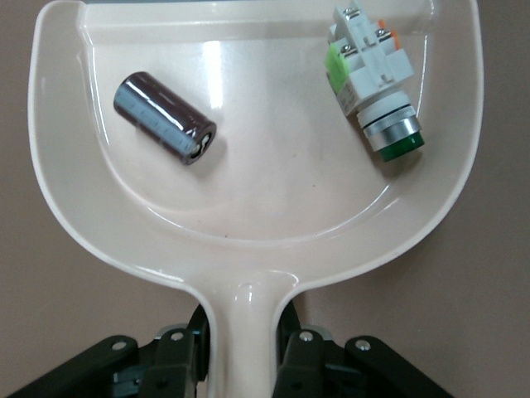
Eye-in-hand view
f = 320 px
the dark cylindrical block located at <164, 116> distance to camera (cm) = 19.0
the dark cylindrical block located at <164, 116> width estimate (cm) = 2.8
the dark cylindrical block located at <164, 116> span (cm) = 6.2
